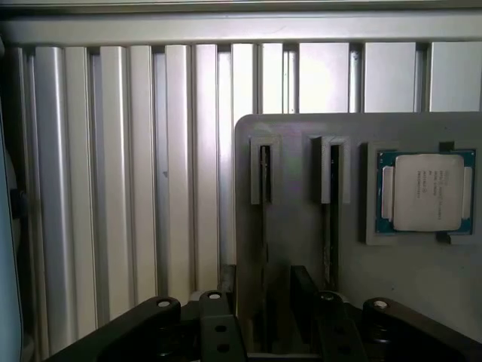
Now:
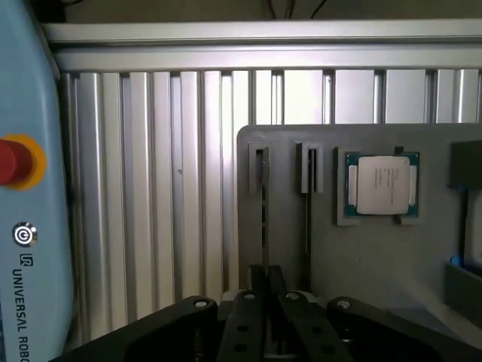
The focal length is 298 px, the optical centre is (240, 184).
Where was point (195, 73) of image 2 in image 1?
[184, 47]
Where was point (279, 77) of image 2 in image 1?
[293, 52]
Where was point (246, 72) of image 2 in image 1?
[250, 46]
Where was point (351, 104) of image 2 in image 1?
[384, 87]
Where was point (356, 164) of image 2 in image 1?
[392, 165]
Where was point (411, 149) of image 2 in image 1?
[465, 145]
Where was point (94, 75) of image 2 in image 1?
[54, 49]
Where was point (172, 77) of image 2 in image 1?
[154, 52]
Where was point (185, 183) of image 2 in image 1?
[171, 188]
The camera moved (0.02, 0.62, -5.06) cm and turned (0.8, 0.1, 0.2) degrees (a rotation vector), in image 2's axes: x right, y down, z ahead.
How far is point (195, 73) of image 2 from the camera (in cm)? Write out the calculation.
In image 1: (184, 47)
Lens distortion: small
Without the rotation = (184, 47) rotated by (-0.8, -0.1, -0.2) degrees = (183, 52)
Parallax in y = 52 - 73 = -21 px
Pixels from centre = 52 - 184 = -132 px
Depth = (focal length * move down - pixels from centre * move ahead) / parallax = (298 * 0.62 - (-132) * (-5.06)) / (-21) = (184.76 - 667.92) / (-21) = -483.16 / (-21) = 23.0 cm
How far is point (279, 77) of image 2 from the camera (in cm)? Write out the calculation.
In image 1: (293, 52)
Lens distortion: small
Without the rotation = (293, 52) rotated by (-0.8, -0.1, -0.2) degrees = (292, 57)
Parallax in y = 57 - 77 = -20 px
Pixels from centre = 57 - 184 = -127 px
Depth = (focal length * move down - pixels from centre * move ahead) / parallax = (298 * 0.62 - (-127) * (-5.06)) / (-20) = (184.76 - 642.62) / (-20) = -457.86 / (-20) = 22.9 cm
